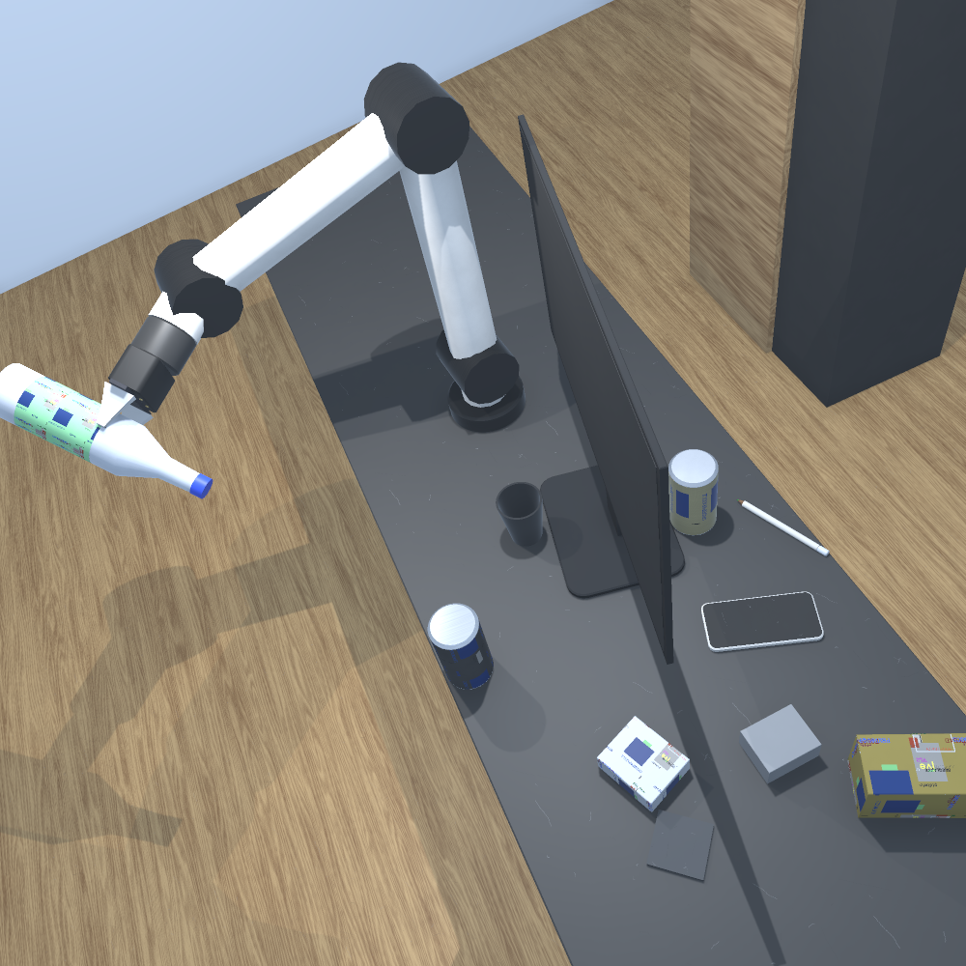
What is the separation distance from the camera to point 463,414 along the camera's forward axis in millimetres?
1506

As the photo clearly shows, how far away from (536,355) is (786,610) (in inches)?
24.71

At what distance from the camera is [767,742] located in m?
1.099

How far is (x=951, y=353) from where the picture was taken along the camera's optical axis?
7.704 feet

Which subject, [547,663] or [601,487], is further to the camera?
[601,487]

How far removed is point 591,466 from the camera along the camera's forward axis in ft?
4.728

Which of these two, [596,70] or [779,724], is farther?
[596,70]

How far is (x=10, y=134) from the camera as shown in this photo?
2935 mm

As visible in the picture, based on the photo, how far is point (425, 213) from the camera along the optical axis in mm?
1218

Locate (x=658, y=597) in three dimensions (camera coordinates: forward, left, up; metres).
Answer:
(1.003, -0.189, -0.123)

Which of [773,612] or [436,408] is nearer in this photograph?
[773,612]

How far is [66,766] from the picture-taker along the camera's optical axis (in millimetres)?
2066

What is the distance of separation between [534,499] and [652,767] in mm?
416

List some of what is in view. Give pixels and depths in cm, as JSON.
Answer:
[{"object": "pen", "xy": [784, 527], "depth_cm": 130.4}, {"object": "can", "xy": [693, 492], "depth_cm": 124.8}]

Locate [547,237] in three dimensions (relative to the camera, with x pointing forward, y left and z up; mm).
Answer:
(1179, -81, 312)

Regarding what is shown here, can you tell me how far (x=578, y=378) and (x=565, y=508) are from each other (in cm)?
23.2

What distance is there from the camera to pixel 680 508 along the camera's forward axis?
1.289 m

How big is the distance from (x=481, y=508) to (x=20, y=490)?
176.9 cm
